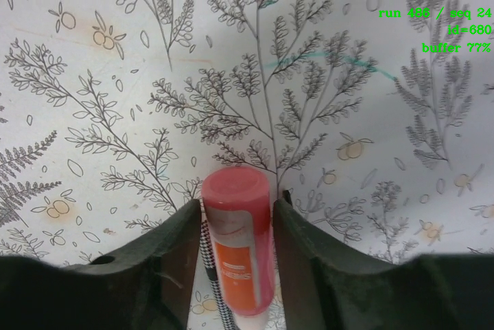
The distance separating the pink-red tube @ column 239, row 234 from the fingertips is 1.8 cm.
